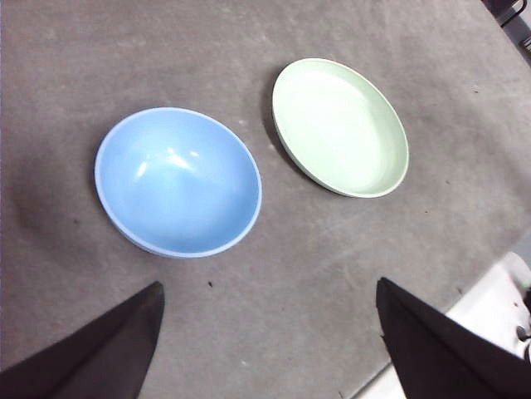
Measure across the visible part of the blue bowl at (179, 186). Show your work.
Actual size ≈ 13.6 cm
Edges: (95, 182), (260, 182)
Apparent size = 260 - 95 = 165 px
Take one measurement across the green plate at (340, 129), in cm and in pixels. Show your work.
Actual size ≈ 19.7 cm
Edges: (282, 71), (396, 186)
Apparent size = √((396 - 282)² + (186 - 71)²) = 162 px
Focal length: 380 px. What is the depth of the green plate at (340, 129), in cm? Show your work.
Depth = focal length · actual size / apparent size = 380 · 19.7 / 162 = 46.2 cm
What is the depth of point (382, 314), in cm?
11.4
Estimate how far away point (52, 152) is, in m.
0.323
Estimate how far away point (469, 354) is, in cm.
7.7
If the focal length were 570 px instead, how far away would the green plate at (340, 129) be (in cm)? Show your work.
Depth = focal length · actual size / apparent size = 570 · 19.7 / 162 = 69.3 cm
